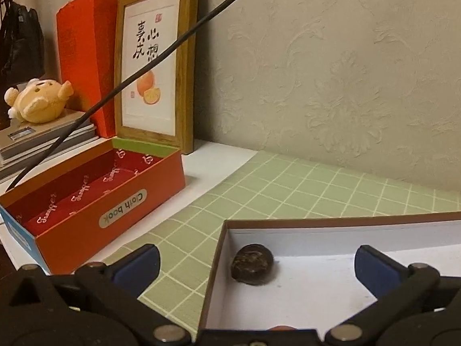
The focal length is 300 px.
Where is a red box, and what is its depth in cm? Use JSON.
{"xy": [48, 212], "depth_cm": 36.6}
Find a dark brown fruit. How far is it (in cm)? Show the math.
Position in the image: (251, 265)
Edges: (233, 258), (271, 269)
Apparent span = sqrt((271 - 233)^2 + (269 - 258)^2) = 40 px
Real span ≈ 3.6 cm
Distance from the camera = focal length * real span / apparent span = 300 * 3.6 / 40 = 27.0 cm
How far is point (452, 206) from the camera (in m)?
0.345
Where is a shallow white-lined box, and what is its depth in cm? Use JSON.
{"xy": [314, 289], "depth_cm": 25.1}
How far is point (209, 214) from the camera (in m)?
0.362
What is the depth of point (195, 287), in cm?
25.7
